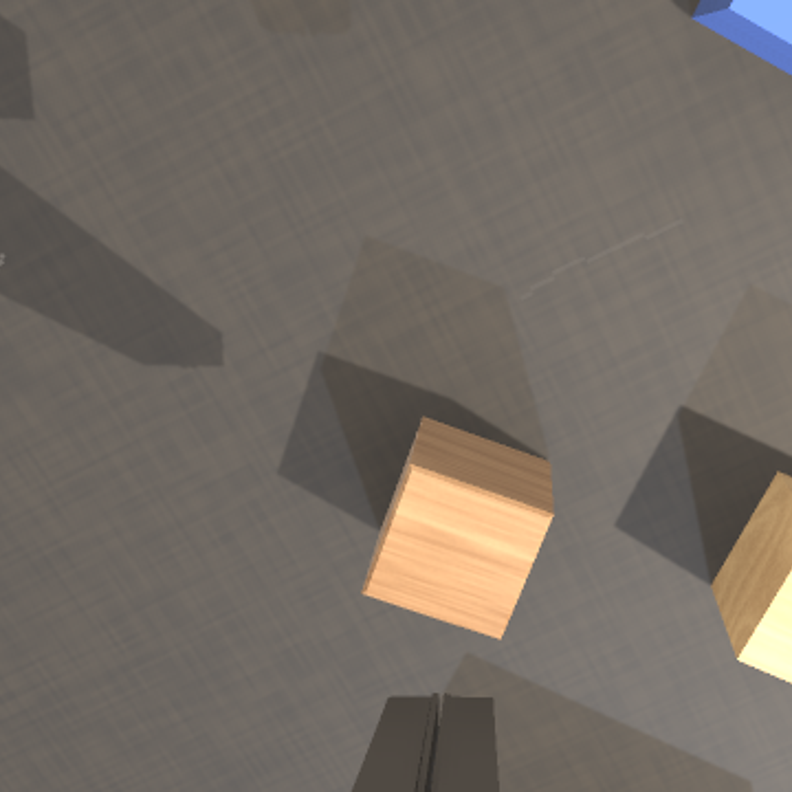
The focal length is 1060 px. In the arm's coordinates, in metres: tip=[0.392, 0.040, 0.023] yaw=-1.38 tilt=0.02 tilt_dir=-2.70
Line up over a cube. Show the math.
Cube: pixel (460, 529)
Going straight down, the gripper lands at: (458, 576)
Offset right in the image ≈ 0.001 m
Offset up in the image ≈ 0.008 m
Image right, in the arm's axes = (cos(yaw), sin(yaw)) = (cos(-1.38), sin(-1.38)) = (0.190, -0.982)
Image up, in the arm's axes = (-sin(yaw), cos(yaw)) = (0.982, 0.190)
Move = offset right * image right + offset up * image up = 0.001 * (0.190, -0.982) + 0.008 * (0.982, 0.190) = (0.008, 0.001) m
Goal = tip + move = (0.392, 0.040) + (0.008, 0.001) = (0.400, 0.041) m
Distance to move = sqrt(0.008^2 + 0.001^2) = 0.008 m
Lined up to begin with (within 0.02 m)? 0.008 < 0.02, so yes
